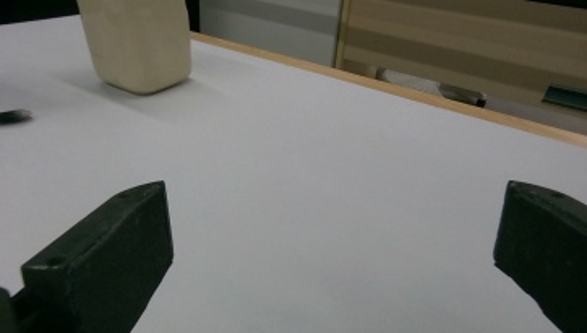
Operator: Find the depth of point <206, 12>. In cm, please. Answer in a sentence.
Robot: The estimated depth of point <206, 12> from the camera is 175.7 centimetres.
Operator: Camera-to-point <269, 140> range, in cm? Answer in a sentence.
Robot: Point <269, 140> appears at a camera distance of 30.5 centimetres.
Operator: depth of point <125, 67>
In cm, please. Answer in a sentence.
Robot: The depth of point <125, 67> is 34.6 centimetres.
Operator: How far does point <521, 21> lie from the point of view of this shot, in cm? Answer in a sentence.
Robot: The estimated depth of point <521, 21> from the camera is 113.5 centimetres.
Operator: camera to point <375, 317> distance pls
In cm, please. Answer in a sentence.
Robot: In this image, the depth of point <375, 317> is roughly 16.8 centimetres.
Operator: Which is the more distant of point <151, 121> and point <438, 26>? Answer in a sentence.
Robot: Between point <151, 121> and point <438, 26>, the object deeper in the scene is point <438, 26>.
Operator: Distance, point <206, 12> to point <375, 317>, in cm? Answer in a sentence.
Robot: The 3D distance between point <206, 12> and point <375, 317> comes to 185.5 centimetres.
